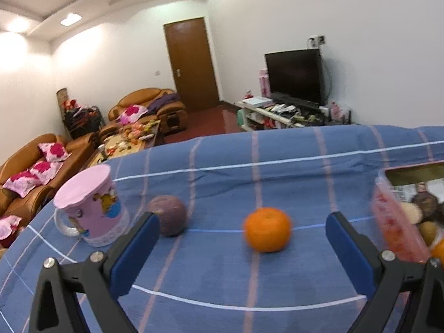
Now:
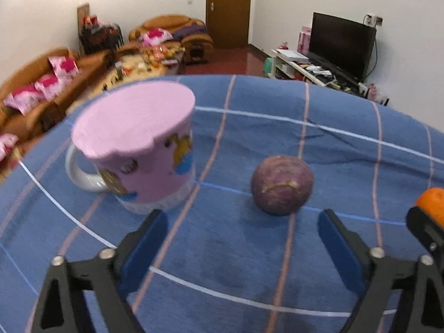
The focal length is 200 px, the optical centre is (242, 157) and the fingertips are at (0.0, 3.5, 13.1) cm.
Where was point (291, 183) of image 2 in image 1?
[158, 211]
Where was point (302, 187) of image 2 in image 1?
[166, 212]
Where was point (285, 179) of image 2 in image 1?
[154, 209]
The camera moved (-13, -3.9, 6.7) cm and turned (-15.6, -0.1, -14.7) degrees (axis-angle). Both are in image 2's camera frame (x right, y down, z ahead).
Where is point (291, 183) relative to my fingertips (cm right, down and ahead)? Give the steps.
Same point in image 1: (158, 211)
Lens distortion: too large to triangulate
Estimated depth ≈ 13.6 cm
Right of the camera = (x - centre x) * depth / focal length = (291 - 242) * 13.6 / 200 = 3.3 cm
Down from the camera = (y - centre y) * depth / focal length = (183 - 157) * 13.6 / 200 = 1.8 cm
Offset = (right, down, depth) - fingertips = (3.3, 1.8, 13.6) - (0.0, 3.5, 13.1) = (3.3, -1.7, 0.5) cm
Would the fingertips close on that exact spot? maybe
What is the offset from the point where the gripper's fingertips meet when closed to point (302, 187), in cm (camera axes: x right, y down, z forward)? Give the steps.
Same point in image 1: (166, 212)
Lens distortion: too large to triangulate
Estimated depth ≈ 13.7 cm
Right of the camera ≈ 4.3 cm
Down from the camera ≈ 2.2 cm
Offset = (right, down, depth) - fingertips = (4.3, 2.2, 13.7) - (0.0, 3.5, 13.1) = (4.3, -1.3, 0.6) cm
Would the fingertips close on that exact spot? maybe
